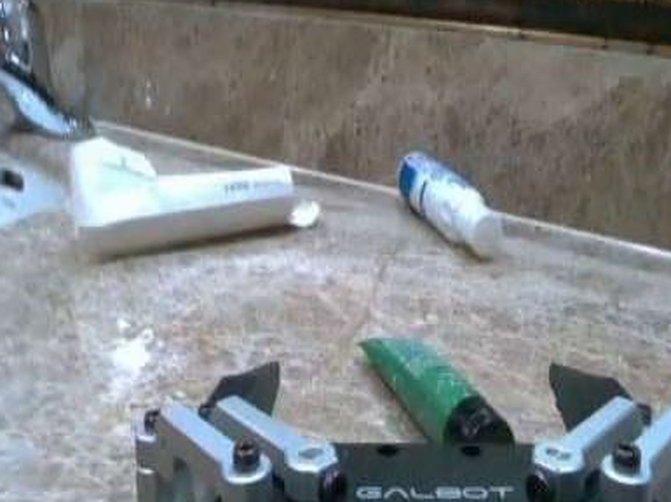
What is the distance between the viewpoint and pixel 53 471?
0.233 metres

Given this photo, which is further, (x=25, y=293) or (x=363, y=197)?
(x=363, y=197)

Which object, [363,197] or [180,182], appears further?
[363,197]

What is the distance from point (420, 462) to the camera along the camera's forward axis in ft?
0.443

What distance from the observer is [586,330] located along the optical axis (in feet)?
1.127

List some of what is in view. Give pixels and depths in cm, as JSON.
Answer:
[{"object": "green stick", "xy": [426, 387], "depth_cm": 24.8}]

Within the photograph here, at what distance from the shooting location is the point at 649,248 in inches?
18.36

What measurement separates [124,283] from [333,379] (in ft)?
0.520

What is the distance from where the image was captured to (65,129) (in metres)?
0.677

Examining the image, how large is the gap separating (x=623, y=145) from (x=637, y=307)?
0.455ft

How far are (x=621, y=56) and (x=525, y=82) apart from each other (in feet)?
0.268

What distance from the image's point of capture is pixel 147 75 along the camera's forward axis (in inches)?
27.81

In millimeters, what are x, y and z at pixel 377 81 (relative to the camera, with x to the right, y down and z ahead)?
(42, -128, 562)

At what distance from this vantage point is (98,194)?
0.389 metres

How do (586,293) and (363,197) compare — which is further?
(363,197)

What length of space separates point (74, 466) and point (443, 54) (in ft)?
1.337

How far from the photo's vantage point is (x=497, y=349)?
1.051ft

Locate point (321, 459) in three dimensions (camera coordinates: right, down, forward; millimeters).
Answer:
(-3, 34, 127)
